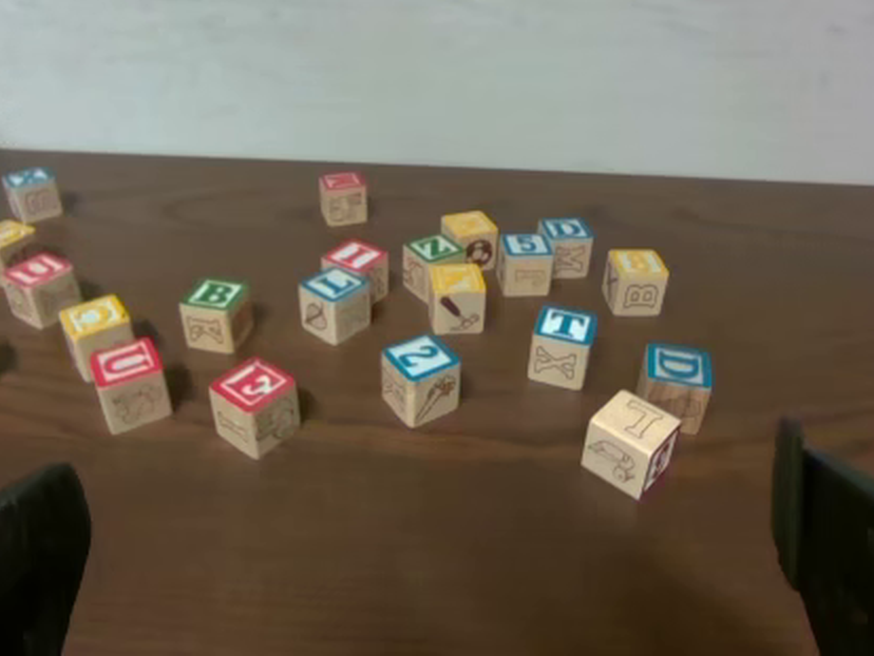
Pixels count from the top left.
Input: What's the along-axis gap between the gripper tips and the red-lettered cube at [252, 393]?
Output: Roughly 191 mm
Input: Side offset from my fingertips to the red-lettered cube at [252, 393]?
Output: Left by 79 mm
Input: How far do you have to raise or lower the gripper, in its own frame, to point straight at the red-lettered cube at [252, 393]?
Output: Down by 109 mm
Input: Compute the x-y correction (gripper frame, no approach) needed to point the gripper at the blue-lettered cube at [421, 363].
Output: Left by 2 mm / down by 107 mm
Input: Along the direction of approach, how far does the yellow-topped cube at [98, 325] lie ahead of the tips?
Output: Roughly 238 mm
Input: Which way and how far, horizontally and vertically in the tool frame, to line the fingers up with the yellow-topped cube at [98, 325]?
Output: Left by 170 mm / down by 101 mm
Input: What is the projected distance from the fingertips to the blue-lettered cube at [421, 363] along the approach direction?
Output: Roughly 213 mm
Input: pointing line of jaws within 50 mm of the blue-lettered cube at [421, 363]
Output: No
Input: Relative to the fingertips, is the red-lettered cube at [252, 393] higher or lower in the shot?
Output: Higher
